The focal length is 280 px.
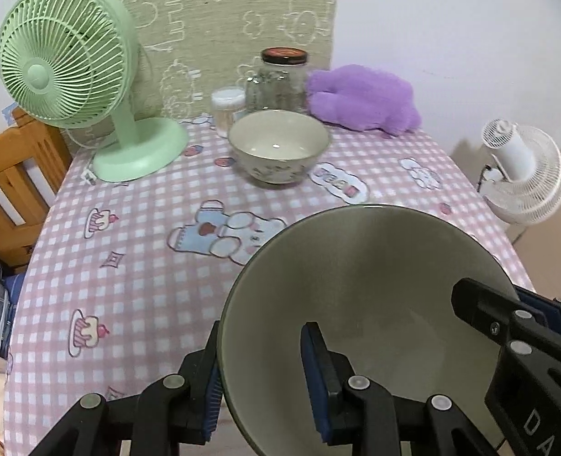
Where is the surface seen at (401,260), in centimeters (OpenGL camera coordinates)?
(6.4, -1.6, -13.8)

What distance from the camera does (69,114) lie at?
0.25 meters

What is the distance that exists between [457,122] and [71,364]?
922 millimetres

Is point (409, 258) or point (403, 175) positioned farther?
point (403, 175)

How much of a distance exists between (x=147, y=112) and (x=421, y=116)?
0.62m

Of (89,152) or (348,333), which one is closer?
(348,333)

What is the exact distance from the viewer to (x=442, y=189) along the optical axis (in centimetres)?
39.9

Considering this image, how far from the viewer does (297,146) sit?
37.6 cm

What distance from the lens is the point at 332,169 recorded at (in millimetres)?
404

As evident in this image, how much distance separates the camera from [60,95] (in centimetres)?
22.0

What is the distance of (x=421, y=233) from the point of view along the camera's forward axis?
13.0 cm

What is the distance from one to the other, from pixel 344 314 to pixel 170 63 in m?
0.50

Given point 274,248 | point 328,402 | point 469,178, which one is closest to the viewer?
point 328,402

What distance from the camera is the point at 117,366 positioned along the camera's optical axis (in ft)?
0.68

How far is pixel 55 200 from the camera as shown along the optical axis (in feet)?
1.14

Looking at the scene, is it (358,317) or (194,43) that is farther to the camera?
(194,43)

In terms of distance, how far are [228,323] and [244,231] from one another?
9.01 inches

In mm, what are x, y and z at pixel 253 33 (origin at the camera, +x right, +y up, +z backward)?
(-41, 347, -408)

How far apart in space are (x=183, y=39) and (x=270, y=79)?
7.12 inches

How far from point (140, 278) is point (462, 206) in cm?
46.3

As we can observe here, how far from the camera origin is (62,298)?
0.804ft

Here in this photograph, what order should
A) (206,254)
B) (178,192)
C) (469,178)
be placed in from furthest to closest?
(469,178), (178,192), (206,254)

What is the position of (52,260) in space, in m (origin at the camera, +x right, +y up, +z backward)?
(-0.297, -0.035, -0.277)
